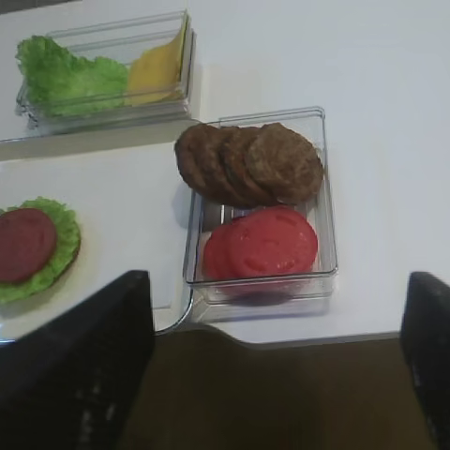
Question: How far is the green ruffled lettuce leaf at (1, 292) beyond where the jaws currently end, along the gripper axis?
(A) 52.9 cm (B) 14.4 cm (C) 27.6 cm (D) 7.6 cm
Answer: C

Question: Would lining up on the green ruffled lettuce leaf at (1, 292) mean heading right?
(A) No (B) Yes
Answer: A

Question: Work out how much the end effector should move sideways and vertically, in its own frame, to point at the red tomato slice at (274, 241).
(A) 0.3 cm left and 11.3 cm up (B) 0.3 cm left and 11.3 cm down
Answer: B

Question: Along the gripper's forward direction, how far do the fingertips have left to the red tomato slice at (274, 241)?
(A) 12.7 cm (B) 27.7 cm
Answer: B

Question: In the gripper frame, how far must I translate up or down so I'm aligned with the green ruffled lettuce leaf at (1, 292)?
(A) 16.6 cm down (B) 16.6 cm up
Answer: A

